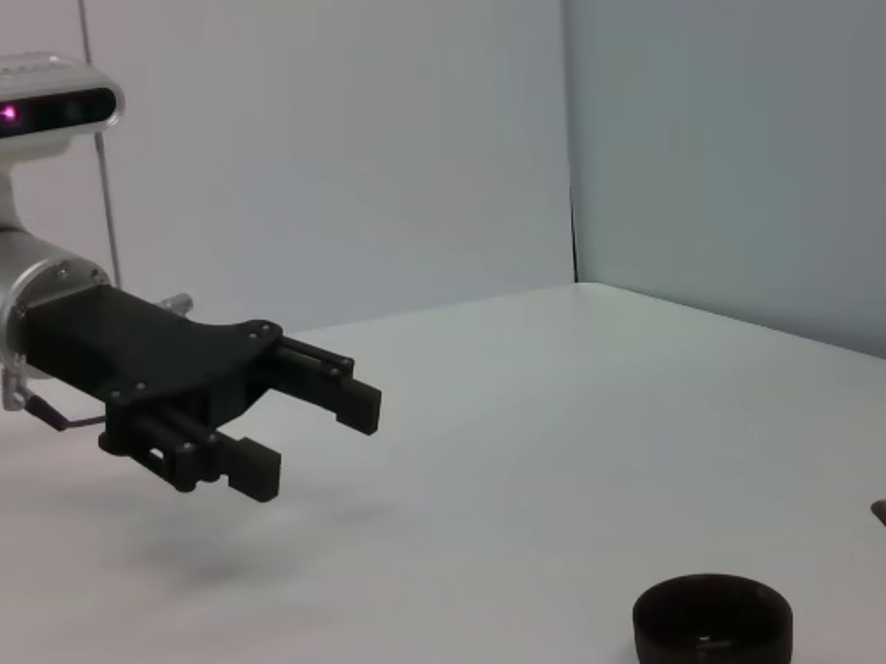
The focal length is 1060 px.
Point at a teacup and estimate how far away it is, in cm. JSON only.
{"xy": [711, 620], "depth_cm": 37.4}
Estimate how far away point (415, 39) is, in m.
0.889
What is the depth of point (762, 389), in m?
0.658
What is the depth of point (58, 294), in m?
0.466
